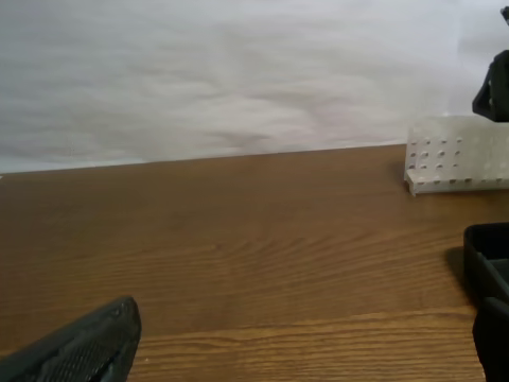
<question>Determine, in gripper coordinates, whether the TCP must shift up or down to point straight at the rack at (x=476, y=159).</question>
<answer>down</answer>
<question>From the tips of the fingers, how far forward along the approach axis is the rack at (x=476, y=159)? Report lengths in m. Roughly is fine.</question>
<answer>approximately 0.36 metres</answer>
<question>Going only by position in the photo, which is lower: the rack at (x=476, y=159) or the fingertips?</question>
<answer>the fingertips</answer>
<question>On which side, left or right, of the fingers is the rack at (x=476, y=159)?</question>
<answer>right</answer>
